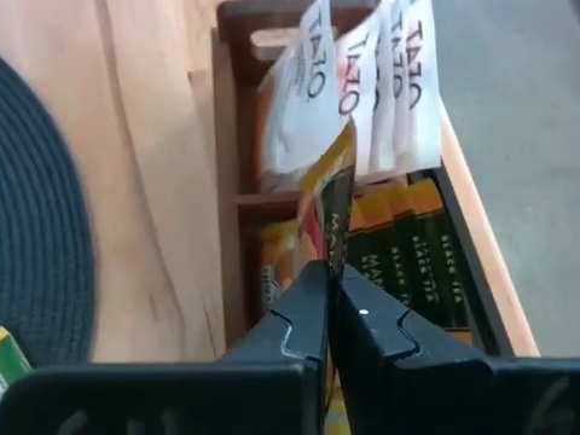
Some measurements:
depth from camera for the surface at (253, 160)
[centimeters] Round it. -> 18 cm
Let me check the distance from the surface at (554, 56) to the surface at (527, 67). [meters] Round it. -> 0.10 m
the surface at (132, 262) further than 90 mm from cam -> yep
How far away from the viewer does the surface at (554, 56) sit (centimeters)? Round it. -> 118 cm
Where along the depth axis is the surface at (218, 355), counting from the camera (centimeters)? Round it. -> 19 cm
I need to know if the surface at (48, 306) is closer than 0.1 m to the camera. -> nope
